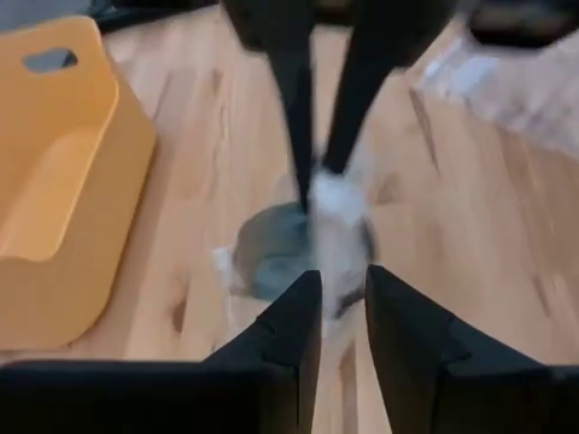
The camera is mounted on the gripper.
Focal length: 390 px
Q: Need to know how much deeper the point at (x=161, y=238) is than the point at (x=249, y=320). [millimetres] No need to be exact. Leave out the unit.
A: 65
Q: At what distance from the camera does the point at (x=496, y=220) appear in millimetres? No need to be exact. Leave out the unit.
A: 269
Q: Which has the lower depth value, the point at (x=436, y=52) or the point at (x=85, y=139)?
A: point at (x=436, y=52)
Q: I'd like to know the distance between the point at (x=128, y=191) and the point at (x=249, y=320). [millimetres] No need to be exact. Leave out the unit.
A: 167
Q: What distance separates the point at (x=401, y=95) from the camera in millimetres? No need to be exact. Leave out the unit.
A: 356
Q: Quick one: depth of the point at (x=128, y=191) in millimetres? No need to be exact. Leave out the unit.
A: 357
